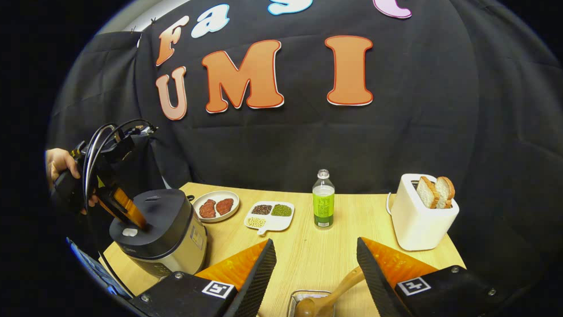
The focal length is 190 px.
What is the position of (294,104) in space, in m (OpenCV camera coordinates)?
(0.042, -0.214, 0.610)

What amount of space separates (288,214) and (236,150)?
14.85 inches

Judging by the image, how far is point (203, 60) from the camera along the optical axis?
24.52 inches

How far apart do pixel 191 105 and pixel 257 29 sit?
45.9 cm

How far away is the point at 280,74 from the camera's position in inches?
22.81

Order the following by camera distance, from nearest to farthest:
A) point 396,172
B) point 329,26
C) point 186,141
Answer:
point 329,26, point 396,172, point 186,141

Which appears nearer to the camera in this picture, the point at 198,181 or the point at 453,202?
the point at 453,202

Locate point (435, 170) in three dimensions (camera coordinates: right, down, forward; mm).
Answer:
(591, 52, 523)

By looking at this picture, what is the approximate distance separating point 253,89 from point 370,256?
0.667m

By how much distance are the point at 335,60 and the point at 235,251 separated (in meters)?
0.725

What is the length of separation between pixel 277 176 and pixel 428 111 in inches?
25.75

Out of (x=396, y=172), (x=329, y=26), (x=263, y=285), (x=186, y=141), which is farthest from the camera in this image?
(x=186, y=141)

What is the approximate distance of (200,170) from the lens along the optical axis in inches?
34.93

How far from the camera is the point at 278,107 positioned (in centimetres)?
63.4

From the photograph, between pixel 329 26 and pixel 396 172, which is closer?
pixel 329 26

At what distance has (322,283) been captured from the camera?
1.008 feet

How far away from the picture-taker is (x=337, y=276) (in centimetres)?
31.7

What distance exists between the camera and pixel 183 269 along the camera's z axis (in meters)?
0.285

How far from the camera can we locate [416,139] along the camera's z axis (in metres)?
0.515

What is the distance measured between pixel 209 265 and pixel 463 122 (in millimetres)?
994

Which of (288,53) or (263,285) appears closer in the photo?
(263,285)

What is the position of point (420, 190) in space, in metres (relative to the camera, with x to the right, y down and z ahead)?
(0.336, 0.090, 0.349)

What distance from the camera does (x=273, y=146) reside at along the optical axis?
70.8 cm
